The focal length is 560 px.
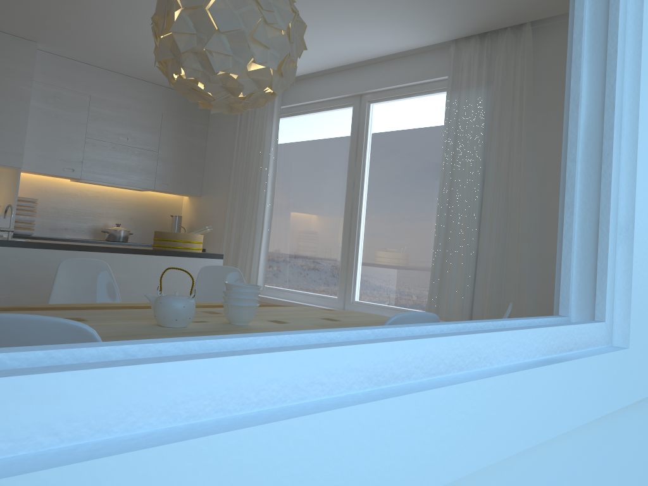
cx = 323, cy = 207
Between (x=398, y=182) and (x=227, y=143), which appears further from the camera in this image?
(x=227, y=143)

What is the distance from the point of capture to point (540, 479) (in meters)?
0.57

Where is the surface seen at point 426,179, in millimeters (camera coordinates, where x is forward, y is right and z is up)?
(4472, 816, 226)

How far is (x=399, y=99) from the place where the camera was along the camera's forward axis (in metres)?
4.75

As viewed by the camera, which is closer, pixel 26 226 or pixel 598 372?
pixel 598 372

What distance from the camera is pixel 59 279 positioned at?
2797 millimetres

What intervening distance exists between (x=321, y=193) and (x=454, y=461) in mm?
4919

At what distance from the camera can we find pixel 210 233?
20.8 ft

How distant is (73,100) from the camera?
18.1 ft

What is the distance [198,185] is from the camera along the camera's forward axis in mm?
6524

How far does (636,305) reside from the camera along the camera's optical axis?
66cm

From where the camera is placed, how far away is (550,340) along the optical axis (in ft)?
1.73

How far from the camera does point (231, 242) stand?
19.2 feet

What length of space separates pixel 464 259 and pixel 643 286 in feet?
10.8

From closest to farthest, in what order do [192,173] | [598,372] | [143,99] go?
[598,372] → [143,99] → [192,173]

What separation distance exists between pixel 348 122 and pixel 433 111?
0.93m

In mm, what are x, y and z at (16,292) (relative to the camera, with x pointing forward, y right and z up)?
(3322, -1822, -501)

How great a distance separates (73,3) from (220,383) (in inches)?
179

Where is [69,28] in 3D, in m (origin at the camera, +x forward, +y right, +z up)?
(4.66, -2.12, 1.49)

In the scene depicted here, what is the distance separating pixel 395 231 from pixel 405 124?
0.90 meters

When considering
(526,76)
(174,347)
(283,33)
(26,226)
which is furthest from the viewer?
(26,226)

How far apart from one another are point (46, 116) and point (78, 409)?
579cm

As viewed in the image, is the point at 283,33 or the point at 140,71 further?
the point at 140,71
